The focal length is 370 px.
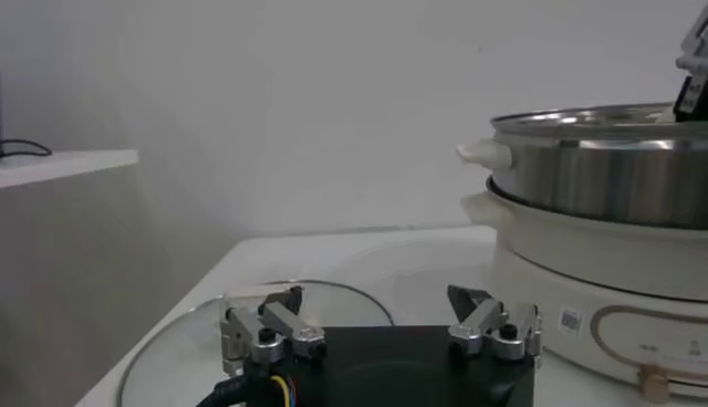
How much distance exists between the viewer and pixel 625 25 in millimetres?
607

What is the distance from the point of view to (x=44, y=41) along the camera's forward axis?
68.7cm

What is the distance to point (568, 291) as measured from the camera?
0.312 metres

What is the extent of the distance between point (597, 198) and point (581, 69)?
475mm

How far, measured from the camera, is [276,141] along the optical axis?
0.710 metres

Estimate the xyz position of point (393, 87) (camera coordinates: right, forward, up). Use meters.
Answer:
(0.071, 0.665, 0.221)

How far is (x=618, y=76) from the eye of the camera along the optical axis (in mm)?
630

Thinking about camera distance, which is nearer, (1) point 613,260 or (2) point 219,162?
(1) point 613,260

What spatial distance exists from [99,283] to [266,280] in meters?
0.527

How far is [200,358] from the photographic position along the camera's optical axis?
0.387m

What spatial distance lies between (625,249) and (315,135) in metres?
0.538

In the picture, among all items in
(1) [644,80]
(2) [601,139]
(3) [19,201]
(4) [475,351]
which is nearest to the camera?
(4) [475,351]

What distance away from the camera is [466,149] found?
37.2cm

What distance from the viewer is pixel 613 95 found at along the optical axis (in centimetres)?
64.0

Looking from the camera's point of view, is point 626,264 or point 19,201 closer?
point 626,264

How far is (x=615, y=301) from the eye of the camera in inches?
11.33

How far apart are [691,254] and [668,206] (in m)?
0.039

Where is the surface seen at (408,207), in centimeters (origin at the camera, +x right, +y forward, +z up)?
(10.9, 72.8, 0.4)

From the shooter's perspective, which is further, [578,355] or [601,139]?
[578,355]

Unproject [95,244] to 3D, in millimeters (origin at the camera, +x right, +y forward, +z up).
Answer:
(-576, 806, -79)

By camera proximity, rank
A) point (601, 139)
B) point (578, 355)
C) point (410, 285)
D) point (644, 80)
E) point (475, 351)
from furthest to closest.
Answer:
point (644, 80), point (410, 285), point (578, 355), point (601, 139), point (475, 351)

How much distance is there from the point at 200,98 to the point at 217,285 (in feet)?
1.202

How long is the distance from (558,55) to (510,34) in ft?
0.300
